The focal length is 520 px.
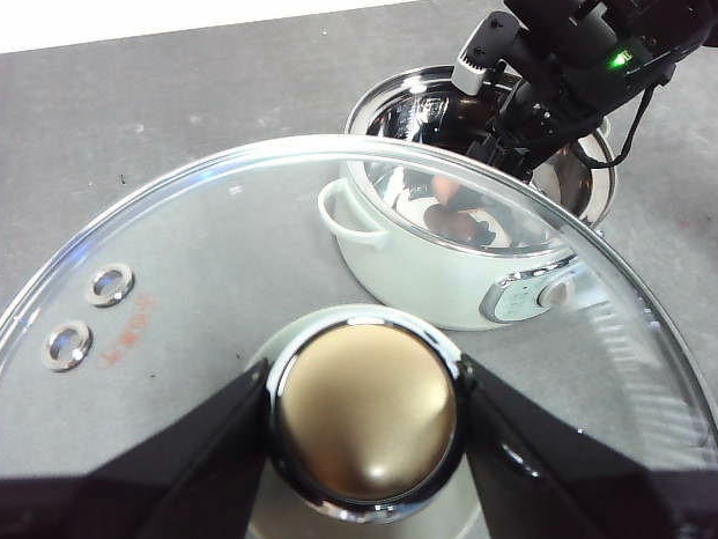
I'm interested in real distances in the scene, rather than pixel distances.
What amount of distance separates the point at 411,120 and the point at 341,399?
1.504 feet

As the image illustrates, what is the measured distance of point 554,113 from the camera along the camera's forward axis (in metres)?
0.38

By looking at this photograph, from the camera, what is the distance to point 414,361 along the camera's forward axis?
0.345 feet

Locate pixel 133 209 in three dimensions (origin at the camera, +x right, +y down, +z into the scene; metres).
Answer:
(-0.083, -0.022, 0.195)

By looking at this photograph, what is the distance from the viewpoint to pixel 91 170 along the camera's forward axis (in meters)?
0.59

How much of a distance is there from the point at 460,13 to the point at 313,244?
0.53 metres

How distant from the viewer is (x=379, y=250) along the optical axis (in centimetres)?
43.0

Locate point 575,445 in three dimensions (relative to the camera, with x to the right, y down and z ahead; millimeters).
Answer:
(32, 26, 78)

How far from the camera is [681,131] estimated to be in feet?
2.31

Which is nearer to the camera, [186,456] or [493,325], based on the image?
[186,456]

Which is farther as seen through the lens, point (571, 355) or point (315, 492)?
point (571, 355)

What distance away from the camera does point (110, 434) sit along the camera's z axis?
16.70 inches

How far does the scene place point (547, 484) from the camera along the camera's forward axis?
0.210 ft

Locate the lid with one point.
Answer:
[217, 255]

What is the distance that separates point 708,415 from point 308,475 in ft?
0.47

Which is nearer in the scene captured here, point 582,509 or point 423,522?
point 582,509

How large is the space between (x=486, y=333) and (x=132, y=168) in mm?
424

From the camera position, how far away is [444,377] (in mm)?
106
